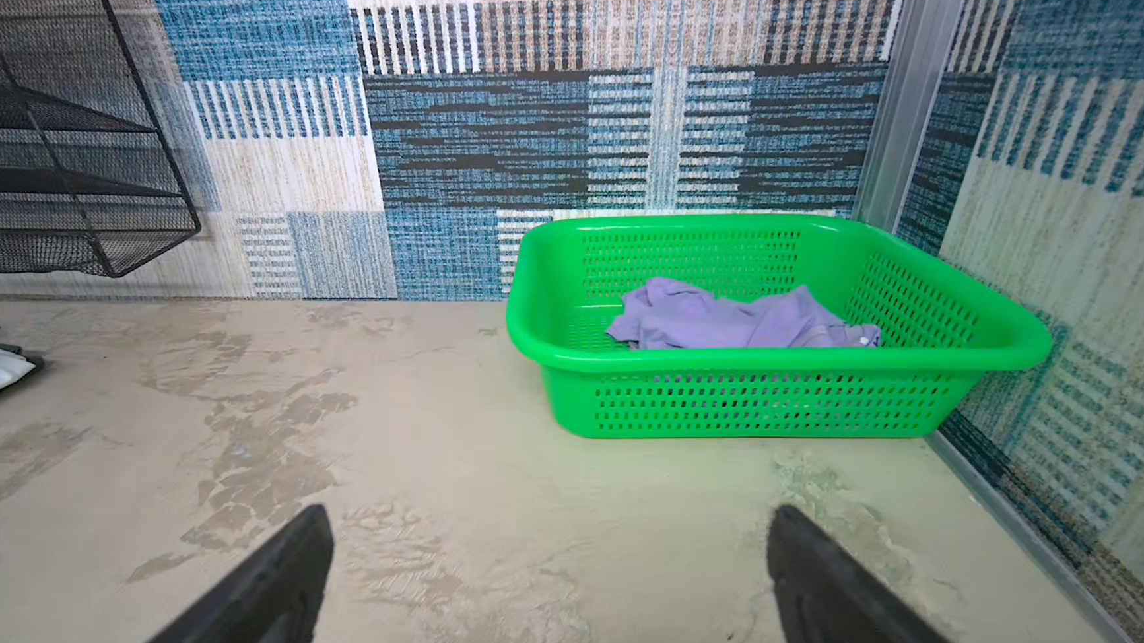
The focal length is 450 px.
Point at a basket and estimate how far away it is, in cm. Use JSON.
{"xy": [956, 331], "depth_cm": 35.1}
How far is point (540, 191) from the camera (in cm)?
52.9
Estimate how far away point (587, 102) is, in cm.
48.6
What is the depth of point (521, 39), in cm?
46.7
